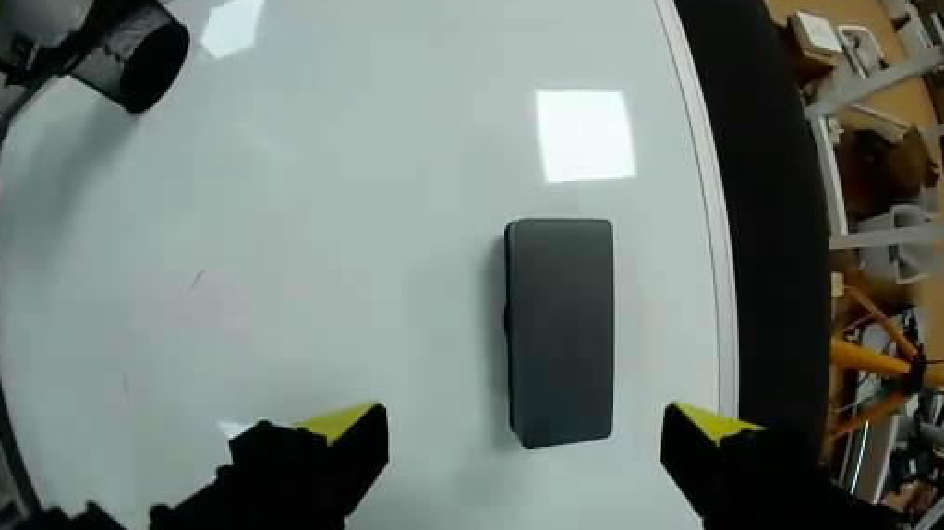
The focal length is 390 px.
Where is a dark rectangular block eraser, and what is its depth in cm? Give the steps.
Pixel: (556, 259)
Endpoints: (559, 220), (559, 444)
Apparent size = 444 − 220 = 224 px
Physical size ≈ 10.7 cm
Distance from the camera = focal length × physical size / apparent size = 390 × 10.7 / 224 = 18.6 cm
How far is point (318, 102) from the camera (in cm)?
19.8
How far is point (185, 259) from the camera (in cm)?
18.4
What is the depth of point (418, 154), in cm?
20.6
